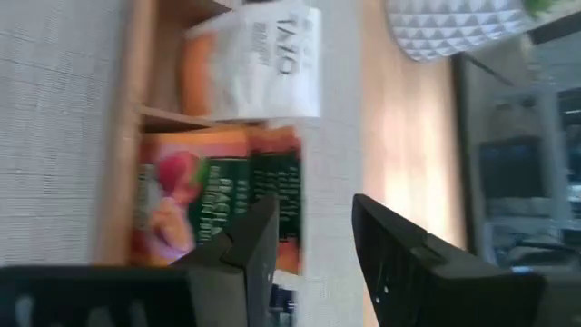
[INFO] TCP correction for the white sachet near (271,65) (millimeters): 21 to the left and 49 up
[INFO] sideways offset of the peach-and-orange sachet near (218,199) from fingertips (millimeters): 44 to the left
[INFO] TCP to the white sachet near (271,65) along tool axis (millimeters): 84
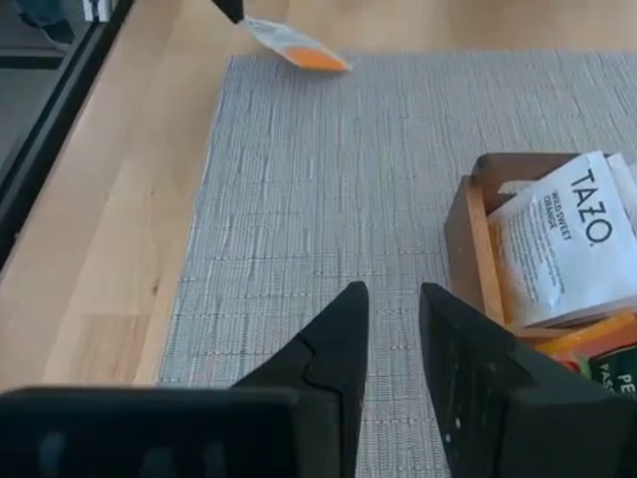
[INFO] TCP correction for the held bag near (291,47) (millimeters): 58 to the left and 77 up
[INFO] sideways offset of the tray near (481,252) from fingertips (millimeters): 45 to the right
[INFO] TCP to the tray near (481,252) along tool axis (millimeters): 83
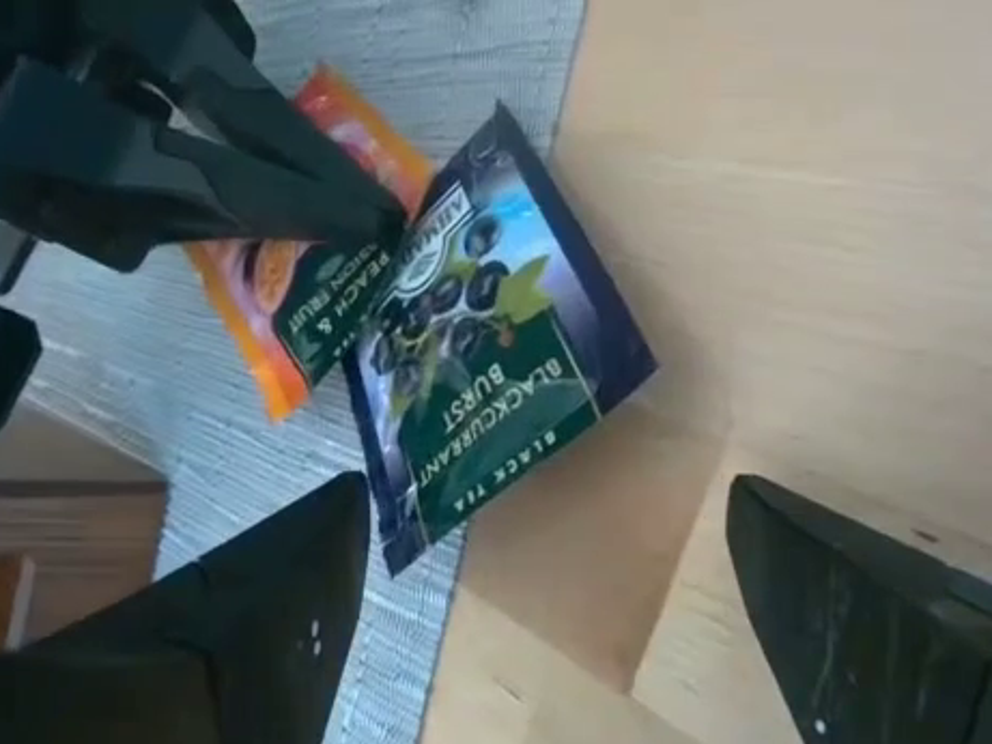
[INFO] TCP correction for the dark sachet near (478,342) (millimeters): 14 to the left and 17 up
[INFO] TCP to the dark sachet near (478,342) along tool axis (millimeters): 29
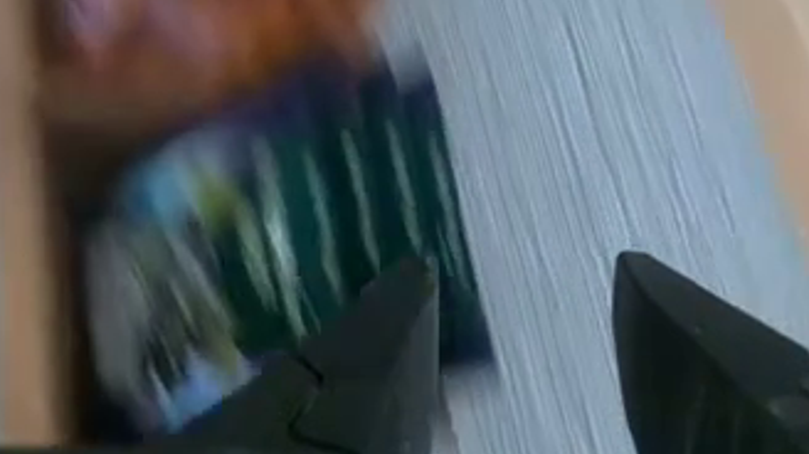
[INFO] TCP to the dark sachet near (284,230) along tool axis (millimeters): 45
